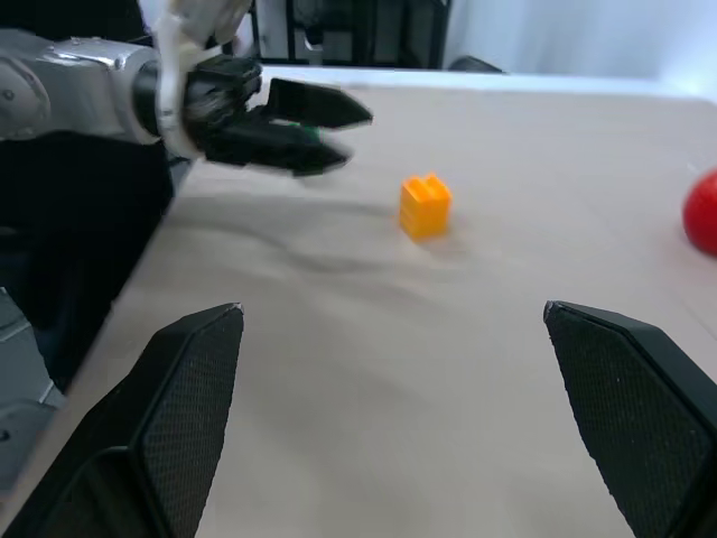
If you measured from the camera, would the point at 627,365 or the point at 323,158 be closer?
Comparing how far the point at 627,365 and the point at 323,158 are from the camera, the nearer is the point at 627,365.
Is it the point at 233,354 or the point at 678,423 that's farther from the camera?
Out of the point at 233,354 and the point at 678,423, the one further from the camera is the point at 233,354.
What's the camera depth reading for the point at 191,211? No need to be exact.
From the viewpoint of this photo, the point at 191,211 is 15 inches away.
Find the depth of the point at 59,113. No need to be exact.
From where the picture was taken, the point at 59,113 is about 11 inches away.
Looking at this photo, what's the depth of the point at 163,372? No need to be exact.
The point at 163,372 lies at roughly 3 inches from the camera.
